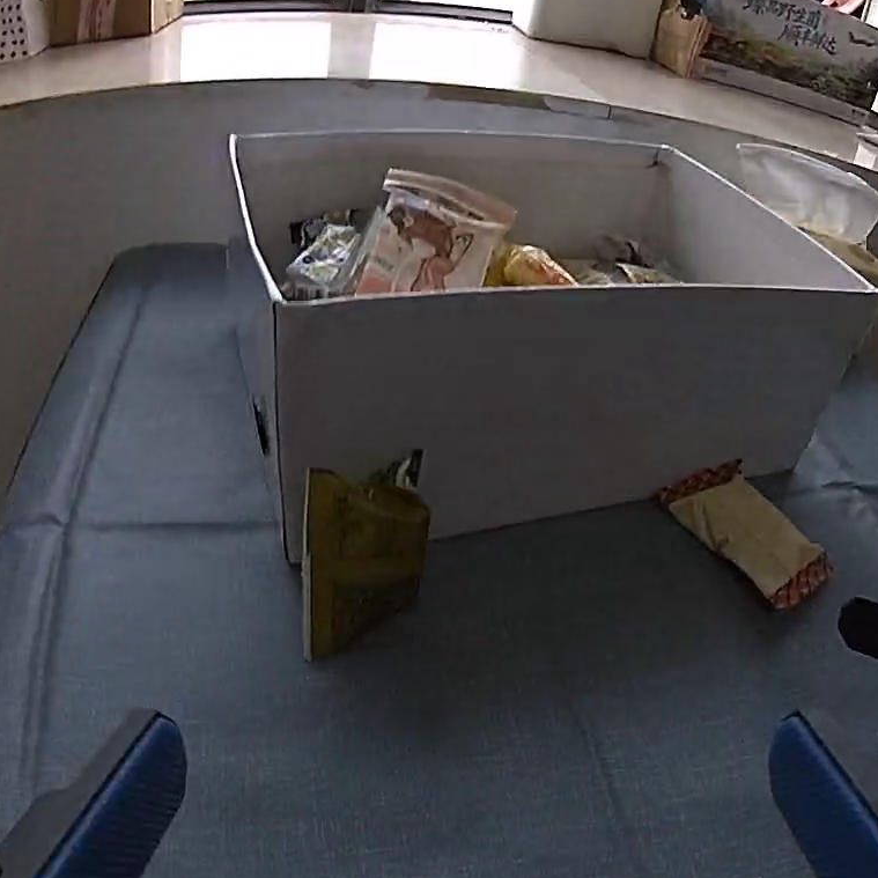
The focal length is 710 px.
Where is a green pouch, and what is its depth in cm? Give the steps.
Pixel: (366, 560)
Edge pixels: (302, 564), (423, 569)
Size in pixels = √((423 − 302)² + (569 − 564)²) = 121 px
Actual size ≈ 4.5 cm
Depth = focal length × actual size / size in pixels = 710 × 4.5 / 121 = 26.4 cm
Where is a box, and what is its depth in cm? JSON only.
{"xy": [566, 392], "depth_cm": 27.2}
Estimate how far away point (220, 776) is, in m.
0.217
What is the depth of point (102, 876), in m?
0.077
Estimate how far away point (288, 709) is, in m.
0.240
